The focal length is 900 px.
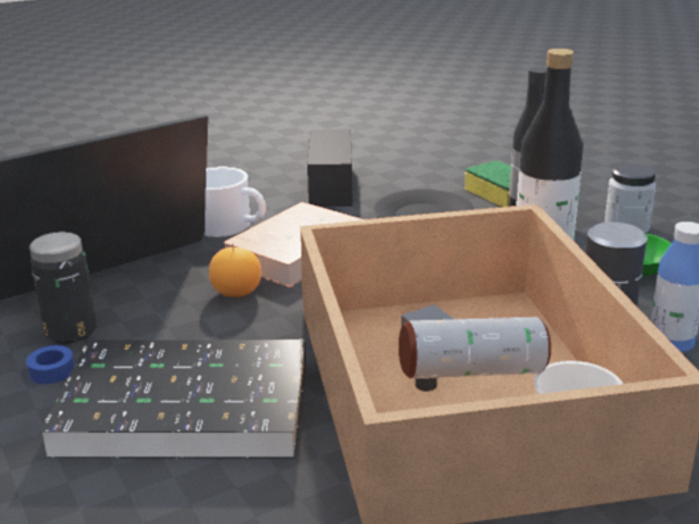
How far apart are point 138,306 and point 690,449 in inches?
26.84

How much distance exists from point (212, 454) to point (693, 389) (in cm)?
44.8

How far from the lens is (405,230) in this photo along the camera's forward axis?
1.09 metres

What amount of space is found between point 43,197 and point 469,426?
65.0 cm

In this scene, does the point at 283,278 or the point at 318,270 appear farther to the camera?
the point at 283,278

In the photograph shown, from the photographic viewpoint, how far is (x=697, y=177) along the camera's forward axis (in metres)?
1.52

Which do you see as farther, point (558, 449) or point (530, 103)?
point (530, 103)

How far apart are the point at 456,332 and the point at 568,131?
15.73 inches

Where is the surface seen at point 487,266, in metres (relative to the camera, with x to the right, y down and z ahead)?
(0.175, 0.006, 1.139)

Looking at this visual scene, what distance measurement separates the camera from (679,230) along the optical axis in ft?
3.25

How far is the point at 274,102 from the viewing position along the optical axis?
196.2 centimetres

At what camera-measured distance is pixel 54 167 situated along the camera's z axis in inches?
43.67

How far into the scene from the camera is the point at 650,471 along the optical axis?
0.81m

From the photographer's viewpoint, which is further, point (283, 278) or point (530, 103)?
point (530, 103)

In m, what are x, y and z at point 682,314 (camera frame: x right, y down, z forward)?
(0.374, 0.059, 1.017)

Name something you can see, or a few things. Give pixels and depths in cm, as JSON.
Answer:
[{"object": "box", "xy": [330, 168], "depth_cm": 140.8}, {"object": "can", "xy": [474, 347], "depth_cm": 81.4}, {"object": "bottle", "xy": [554, 148], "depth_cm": 109.9}, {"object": "book", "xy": [180, 400], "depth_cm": 91.1}]

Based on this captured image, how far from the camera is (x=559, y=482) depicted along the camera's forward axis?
0.79 meters

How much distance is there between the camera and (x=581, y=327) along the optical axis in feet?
3.27
